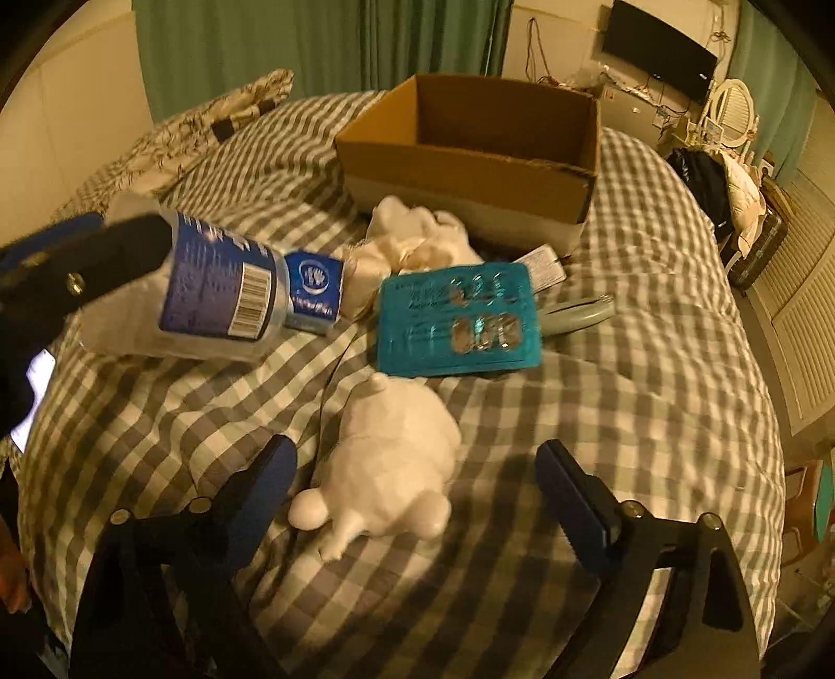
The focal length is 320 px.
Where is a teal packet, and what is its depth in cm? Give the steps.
Position in the image: (456, 319)
Edge pixels: (378, 326), (536, 313)
Size in pixels = √((536 − 378)² + (326 − 313)²) = 159 px
Physical size ≈ 9.4 cm
Distance from the camera = focal length × physical size / size in pixels = 320 × 9.4 / 159 = 18.9 cm
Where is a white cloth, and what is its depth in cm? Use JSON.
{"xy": [404, 241], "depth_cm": 21.7}
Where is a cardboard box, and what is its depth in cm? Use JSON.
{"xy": [436, 121], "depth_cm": 33.7}
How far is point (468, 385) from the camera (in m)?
0.167
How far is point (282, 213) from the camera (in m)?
0.243
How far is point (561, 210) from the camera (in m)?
0.205
